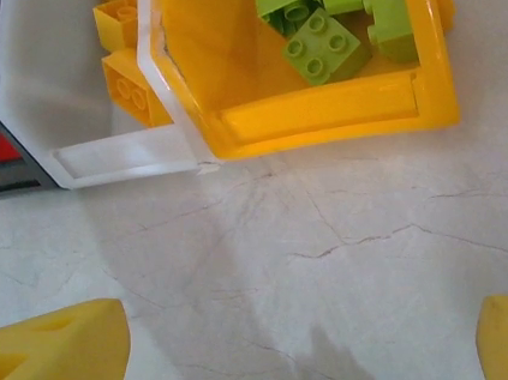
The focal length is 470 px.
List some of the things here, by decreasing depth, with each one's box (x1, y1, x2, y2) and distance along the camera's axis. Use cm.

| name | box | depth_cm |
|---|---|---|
| yellow toy block | [102, 49, 172, 127] | 28.6 |
| green toy block | [283, 8, 371, 86] | 23.5 |

